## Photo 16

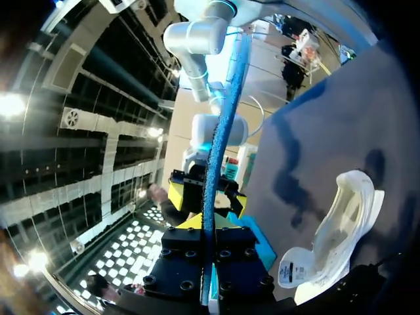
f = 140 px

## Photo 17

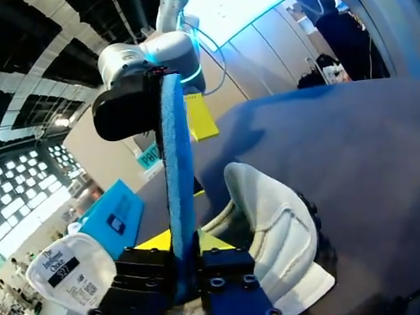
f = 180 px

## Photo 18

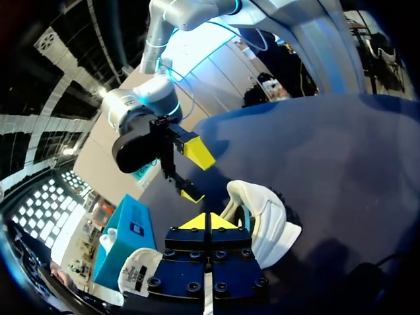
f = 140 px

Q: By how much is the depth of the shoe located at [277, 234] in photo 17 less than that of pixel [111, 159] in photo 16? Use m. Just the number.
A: 4.629
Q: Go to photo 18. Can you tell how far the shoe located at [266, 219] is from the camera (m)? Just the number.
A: 0.126
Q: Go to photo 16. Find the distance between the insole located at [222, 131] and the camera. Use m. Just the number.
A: 0.076
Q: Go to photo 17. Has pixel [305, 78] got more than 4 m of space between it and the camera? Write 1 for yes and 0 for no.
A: 0
